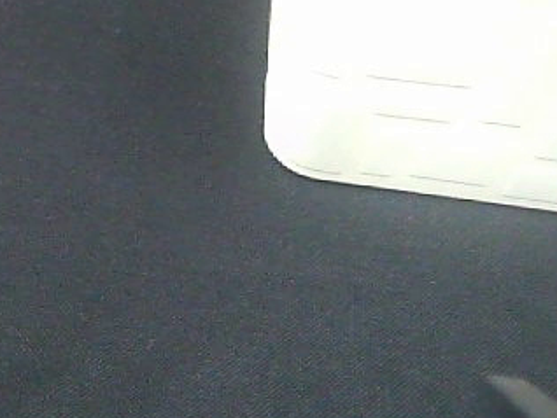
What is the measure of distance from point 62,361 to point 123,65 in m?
0.200

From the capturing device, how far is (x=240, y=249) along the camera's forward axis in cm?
44.2

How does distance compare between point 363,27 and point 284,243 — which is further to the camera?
point 284,243

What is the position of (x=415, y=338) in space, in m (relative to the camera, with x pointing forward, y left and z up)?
(0.422, -0.065, -0.061)

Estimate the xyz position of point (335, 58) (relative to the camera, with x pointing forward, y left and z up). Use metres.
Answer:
(0.398, -0.025, 0.068)

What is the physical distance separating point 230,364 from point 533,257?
0.560 feet

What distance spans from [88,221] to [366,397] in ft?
0.535

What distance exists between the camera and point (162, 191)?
0.459 metres

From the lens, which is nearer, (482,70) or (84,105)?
(482,70)

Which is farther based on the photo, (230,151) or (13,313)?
(230,151)

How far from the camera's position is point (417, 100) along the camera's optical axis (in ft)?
1.365

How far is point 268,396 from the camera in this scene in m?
0.392

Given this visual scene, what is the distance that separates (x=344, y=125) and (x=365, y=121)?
0.035 feet

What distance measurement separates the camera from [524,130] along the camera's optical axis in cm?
42.7

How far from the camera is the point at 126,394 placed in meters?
0.384

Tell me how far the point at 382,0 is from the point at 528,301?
172mm

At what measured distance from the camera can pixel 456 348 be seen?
42.1cm

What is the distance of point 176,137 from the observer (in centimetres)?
48.5

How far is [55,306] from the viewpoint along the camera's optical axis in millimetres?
407

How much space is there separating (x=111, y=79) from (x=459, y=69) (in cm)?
21.0

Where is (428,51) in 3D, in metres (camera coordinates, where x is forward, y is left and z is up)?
(0.390, -0.065, 0.069)
